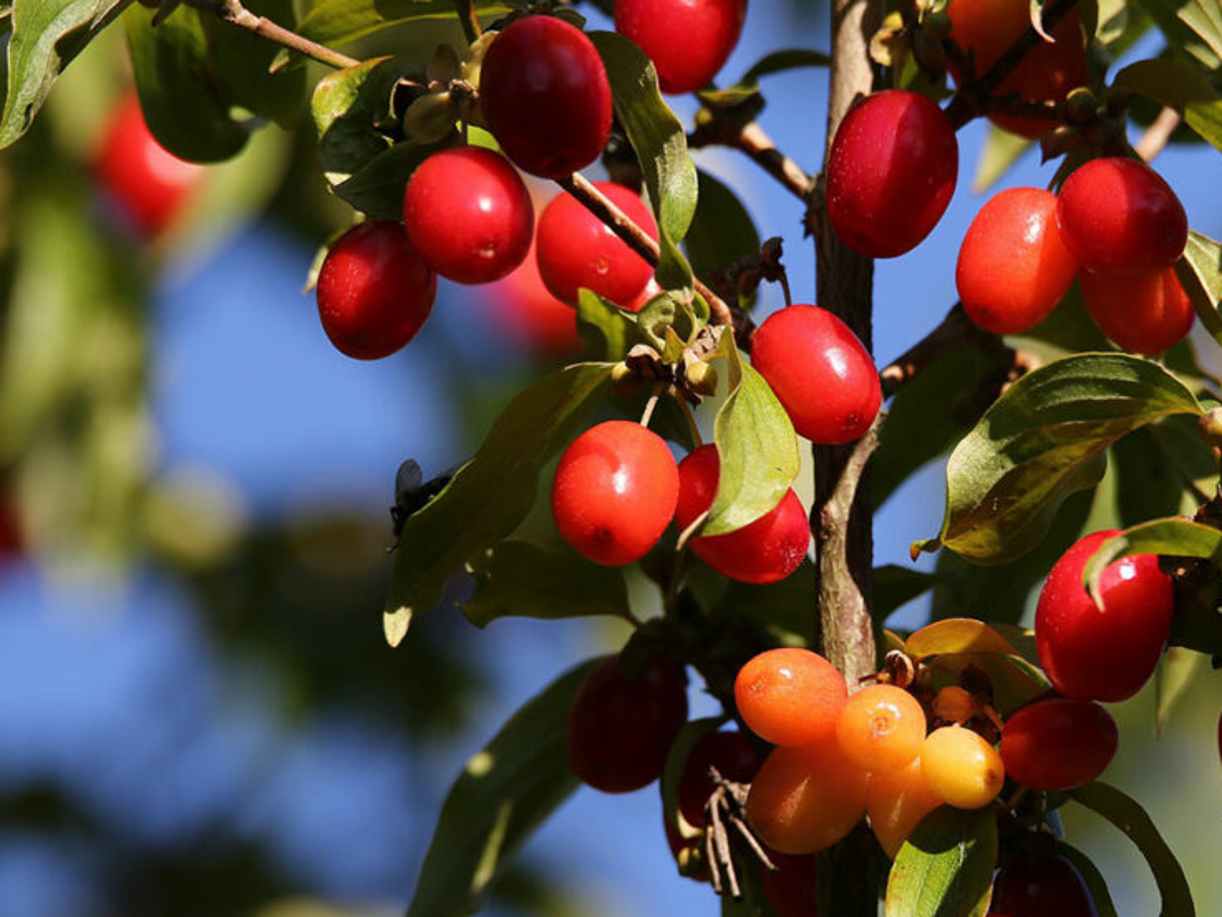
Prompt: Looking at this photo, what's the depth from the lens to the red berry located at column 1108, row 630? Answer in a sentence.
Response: The z-distance from the camera to the red berry located at column 1108, row 630 is 27.2cm.

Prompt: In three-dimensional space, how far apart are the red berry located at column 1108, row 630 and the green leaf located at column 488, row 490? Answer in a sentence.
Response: The 3D distance between the red berry located at column 1108, row 630 and the green leaf located at column 488, row 490 comes to 7.1cm.

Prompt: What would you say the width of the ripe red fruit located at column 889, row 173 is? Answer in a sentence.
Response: For the ripe red fruit located at column 889, row 173, the width is 1.4cm.

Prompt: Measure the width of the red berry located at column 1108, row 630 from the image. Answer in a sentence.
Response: From the image, the width of the red berry located at column 1108, row 630 is estimated at 1.4cm.

